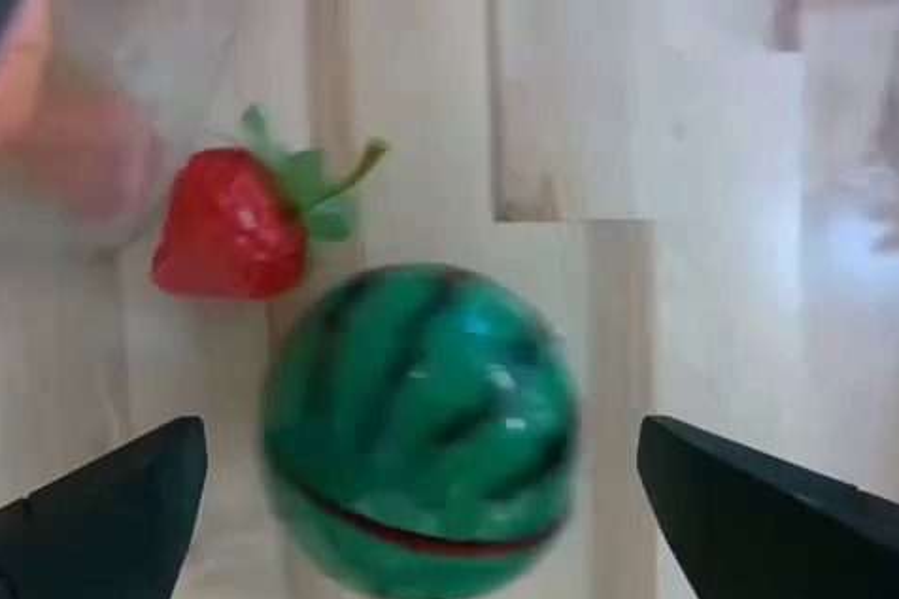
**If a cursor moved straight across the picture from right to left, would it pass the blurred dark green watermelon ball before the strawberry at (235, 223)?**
yes

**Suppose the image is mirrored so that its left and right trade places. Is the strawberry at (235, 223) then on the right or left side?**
right

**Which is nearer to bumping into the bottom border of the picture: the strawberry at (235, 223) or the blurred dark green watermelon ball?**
the blurred dark green watermelon ball

